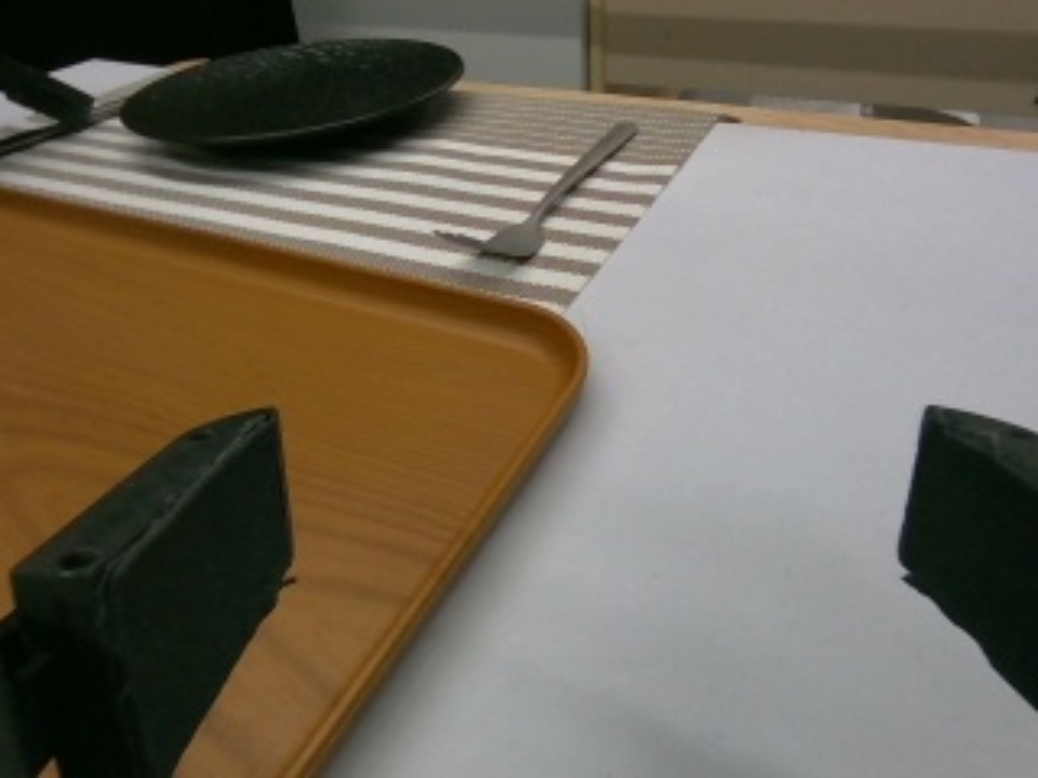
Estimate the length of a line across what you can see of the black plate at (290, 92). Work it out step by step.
Actual size: about 20.2 cm
Opposite edges: (120, 112), (462, 74)
Apparent size = sqrt((462 - 120)^2 + (112 - 74)^2) = 344 px
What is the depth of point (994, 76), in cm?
117.1
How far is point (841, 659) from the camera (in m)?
0.146
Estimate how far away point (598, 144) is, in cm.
37.5
